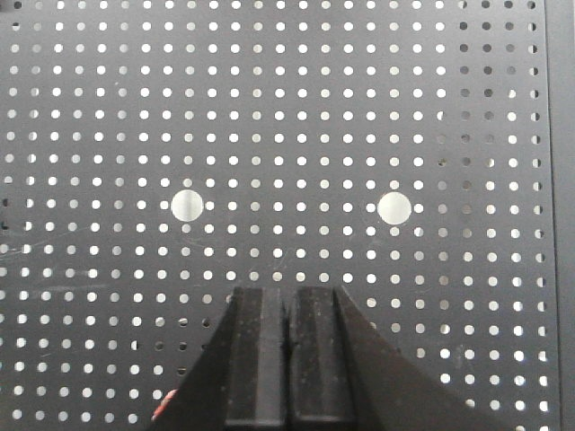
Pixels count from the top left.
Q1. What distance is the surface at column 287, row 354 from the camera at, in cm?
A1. Around 9.0 centimeters.

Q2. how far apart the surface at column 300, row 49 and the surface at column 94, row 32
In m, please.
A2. Just about 0.141 meters.

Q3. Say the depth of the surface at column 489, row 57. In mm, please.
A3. Roughly 296 millimeters from the viewpoint.

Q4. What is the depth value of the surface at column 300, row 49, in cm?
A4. I'd estimate 30.1 centimeters.

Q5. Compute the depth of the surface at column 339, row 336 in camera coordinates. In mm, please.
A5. Its depth is about 94 millimeters.

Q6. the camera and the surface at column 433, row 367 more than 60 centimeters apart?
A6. nope

